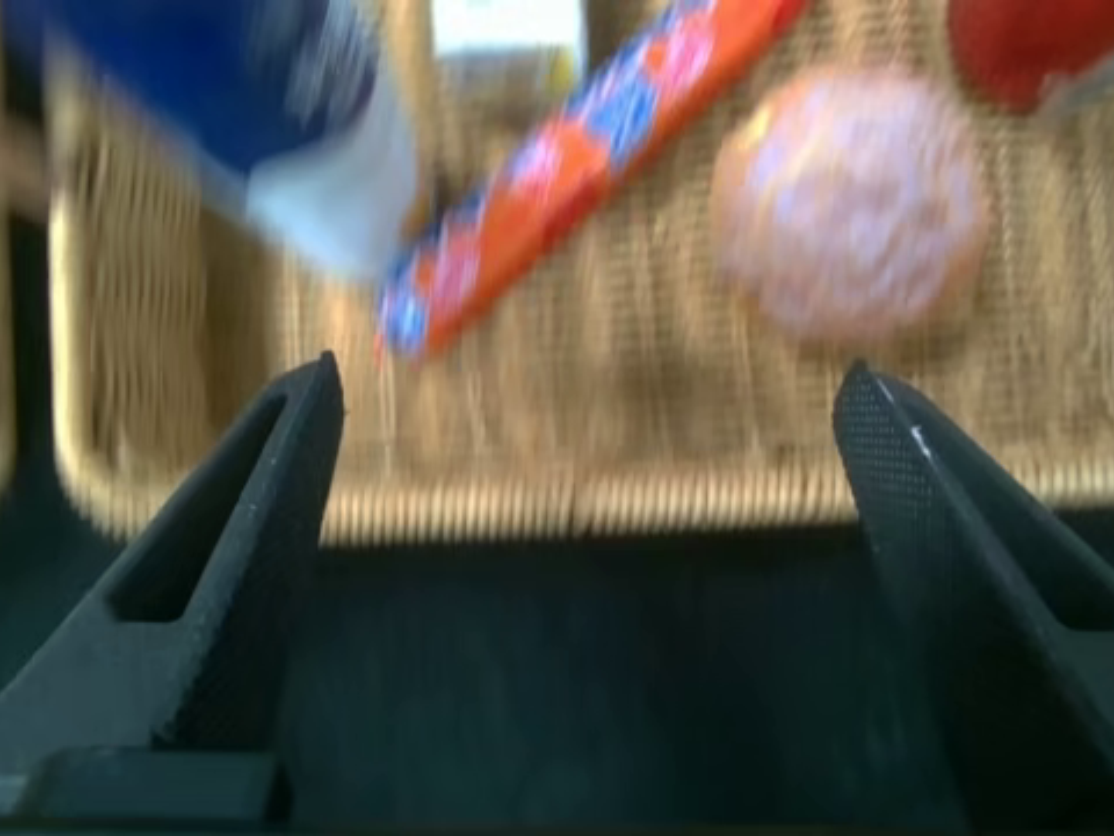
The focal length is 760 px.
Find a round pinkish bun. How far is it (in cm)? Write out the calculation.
Location: (855, 200)
Opposite edges: (850, 63), (850, 344)
Size in pixels = 344 - 63 = 281 px
Actual size ≈ 7.2 cm
Depth = focal length × actual size / size in pixels = 760 × 7.2 / 281 = 19.5 cm
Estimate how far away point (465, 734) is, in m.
0.251
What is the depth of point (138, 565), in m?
0.085
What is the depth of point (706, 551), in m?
0.245
